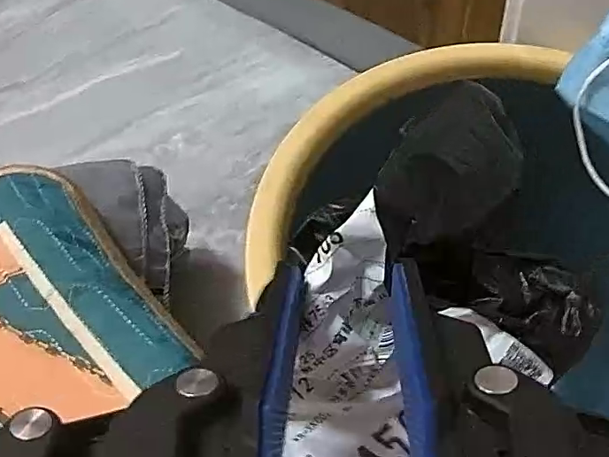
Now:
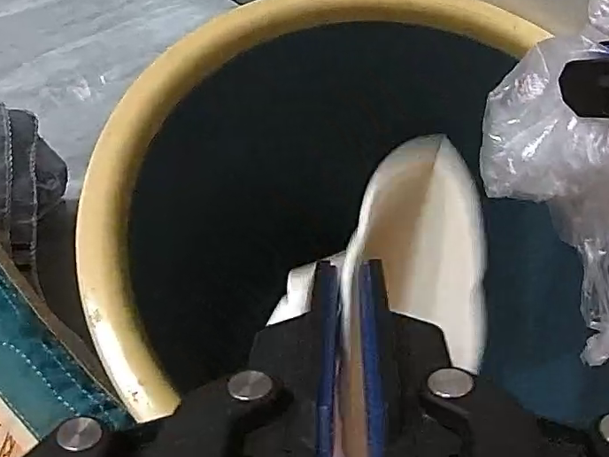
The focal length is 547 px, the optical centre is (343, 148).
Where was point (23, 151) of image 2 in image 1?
[154, 204]
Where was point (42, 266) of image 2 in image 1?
[173, 308]
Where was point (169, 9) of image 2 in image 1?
[272, 68]
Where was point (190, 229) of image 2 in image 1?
hidden
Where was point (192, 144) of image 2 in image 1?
[333, 193]
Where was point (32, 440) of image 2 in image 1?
hidden
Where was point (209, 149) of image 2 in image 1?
[346, 196]
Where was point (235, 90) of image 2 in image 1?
[368, 144]
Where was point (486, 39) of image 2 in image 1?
hidden
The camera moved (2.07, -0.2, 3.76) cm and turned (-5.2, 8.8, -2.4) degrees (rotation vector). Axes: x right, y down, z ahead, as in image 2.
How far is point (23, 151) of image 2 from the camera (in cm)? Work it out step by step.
Match in image 1: (154, 204)
Lens distortion: too large to triangulate
Depth by eye ≈ 33.9 cm
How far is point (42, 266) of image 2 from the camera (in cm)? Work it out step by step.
Match in image 1: (173, 308)
Lens distortion: too large to triangulate
Depth by eye ≈ 42.5 cm
